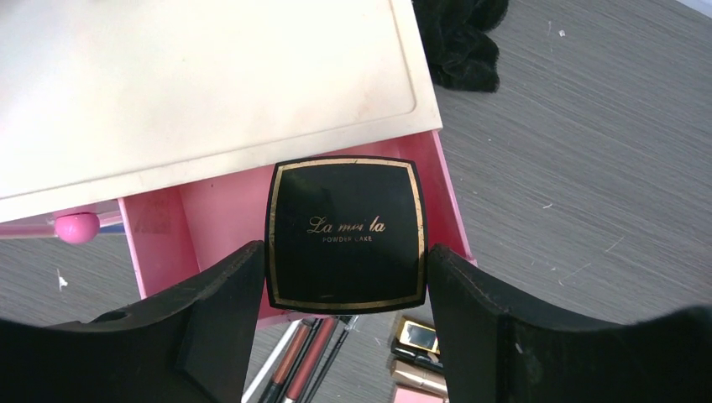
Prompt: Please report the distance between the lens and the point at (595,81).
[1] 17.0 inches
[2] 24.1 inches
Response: [1]

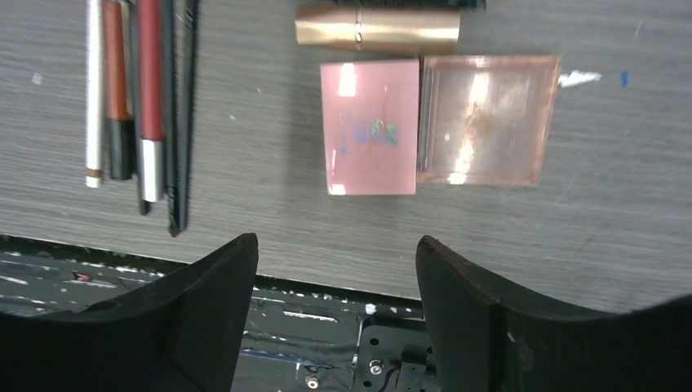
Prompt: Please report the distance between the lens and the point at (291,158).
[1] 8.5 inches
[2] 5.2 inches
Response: [1]

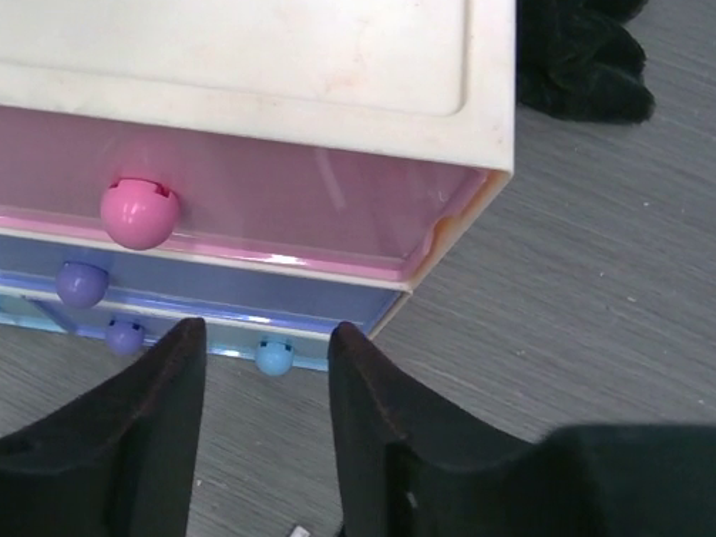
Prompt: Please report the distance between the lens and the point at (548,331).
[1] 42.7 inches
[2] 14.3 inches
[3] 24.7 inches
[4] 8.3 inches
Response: [2]

